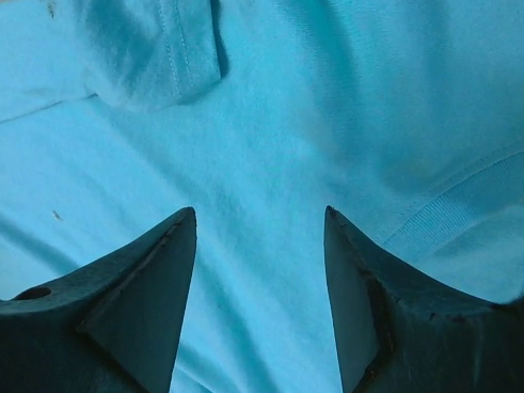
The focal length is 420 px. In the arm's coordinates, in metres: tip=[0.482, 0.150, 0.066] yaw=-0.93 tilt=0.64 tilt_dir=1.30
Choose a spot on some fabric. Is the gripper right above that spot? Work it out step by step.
Fabric: pixel (408, 87)
Where the gripper would land: (306, 171)
Error right in the image ≈ 0.040 m
Error up in the image ≈ 0.042 m
Image right, in the arm's axes = (cos(yaw), sin(yaw)) = (cos(-0.93), sin(-0.93)) = (0.598, -0.802)
Image up, in the arm's axes = (-sin(yaw), cos(yaw)) = (0.802, 0.598)
Move = error right × image right + error up × image up = 0.040 × (0.598, -0.802) + 0.042 × (0.802, 0.598) = (0.058, -0.007) m
Goal = tip + move = (0.482, 0.150) + (0.058, -0.007) = (0.540, 0.143) m
Distance to move = √(0.058² + (-0.007)²) = 0.058 m
Lined up (within 0.02 m)? 0.058 ≥ 0.02, so no
